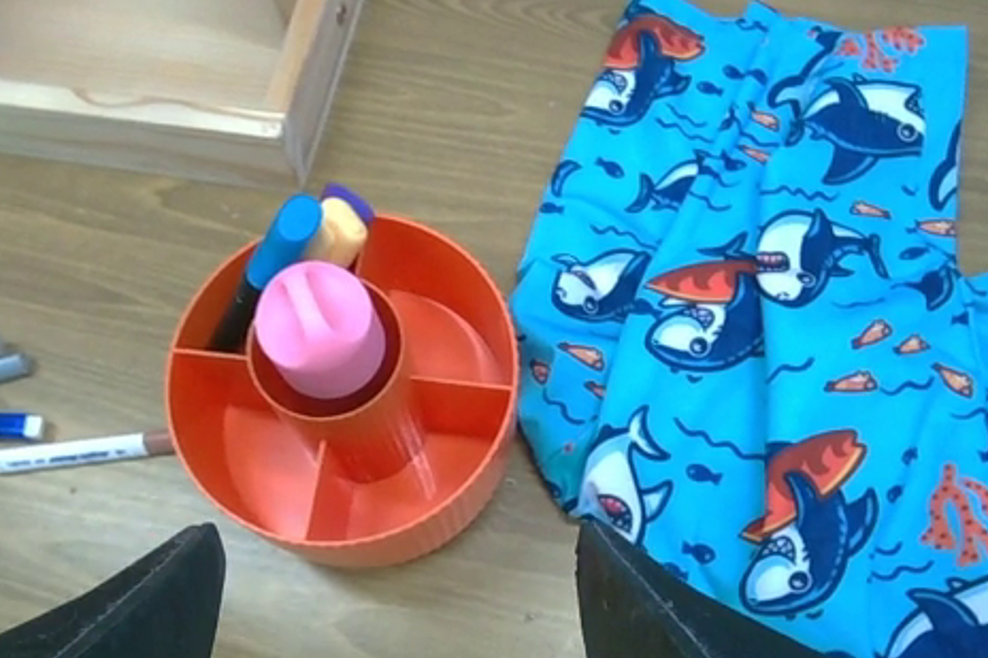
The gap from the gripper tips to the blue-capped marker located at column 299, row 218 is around 19 cm.
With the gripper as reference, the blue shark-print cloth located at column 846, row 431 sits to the right.
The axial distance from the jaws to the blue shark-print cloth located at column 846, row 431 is 15 cm.
